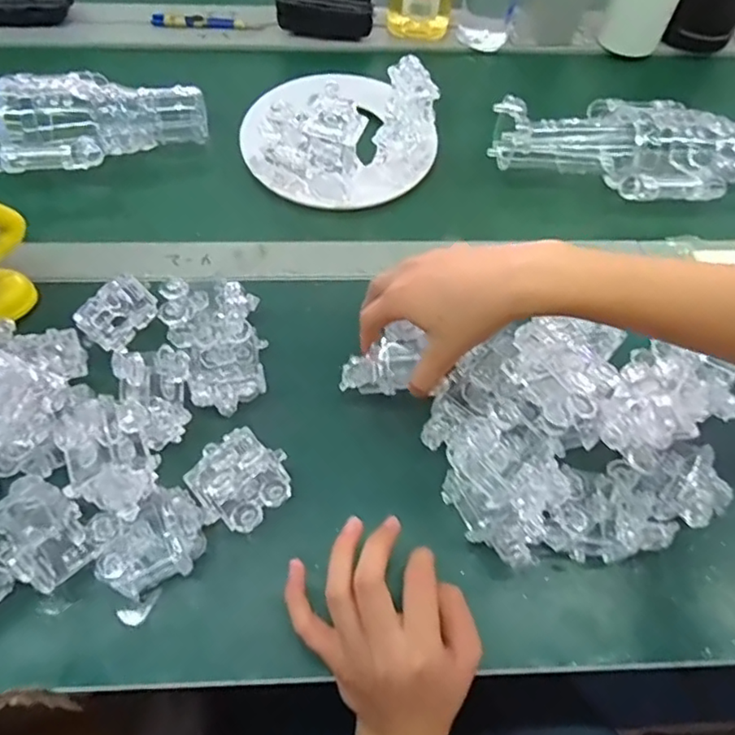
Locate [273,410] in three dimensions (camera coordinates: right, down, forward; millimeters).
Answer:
(-70, 32, 451)

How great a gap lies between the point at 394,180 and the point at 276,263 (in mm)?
143

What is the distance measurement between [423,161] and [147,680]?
1.546 feet

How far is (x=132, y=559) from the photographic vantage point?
0.369 meters

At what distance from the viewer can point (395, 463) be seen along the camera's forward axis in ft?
1.443

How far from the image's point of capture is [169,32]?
2.216ft

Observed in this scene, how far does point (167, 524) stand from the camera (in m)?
0.380

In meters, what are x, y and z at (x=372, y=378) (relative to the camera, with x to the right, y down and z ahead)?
(0.004, 0.007, 0.423)

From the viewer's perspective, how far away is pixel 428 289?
0.356 meters

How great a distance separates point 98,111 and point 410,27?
1.248ft

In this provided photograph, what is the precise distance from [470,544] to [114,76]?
63.4cm

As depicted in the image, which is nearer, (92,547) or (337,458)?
(92,547)

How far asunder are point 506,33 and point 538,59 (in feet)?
0.166

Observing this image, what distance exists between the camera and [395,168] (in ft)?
1.828

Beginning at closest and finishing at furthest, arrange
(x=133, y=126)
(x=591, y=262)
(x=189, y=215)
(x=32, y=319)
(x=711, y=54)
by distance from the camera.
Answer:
1. (x=591, y=262)
2. (x=32, y=319)
3. (x=133, y=126)
4. (x=189, y=215)
5. (x=711, y=54)

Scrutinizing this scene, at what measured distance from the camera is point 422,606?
33.3 cm

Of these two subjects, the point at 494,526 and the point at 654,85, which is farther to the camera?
the point at 654,85

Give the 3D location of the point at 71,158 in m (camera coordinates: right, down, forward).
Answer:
(-0.265, -0.186, 0.524)

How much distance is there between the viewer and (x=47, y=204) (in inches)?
22.51

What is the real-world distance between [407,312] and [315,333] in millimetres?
123

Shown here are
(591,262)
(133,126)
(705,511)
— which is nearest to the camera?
(591,262)

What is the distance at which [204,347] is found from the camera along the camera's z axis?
433 millimetres

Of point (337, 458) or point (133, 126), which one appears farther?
point (133, 126)
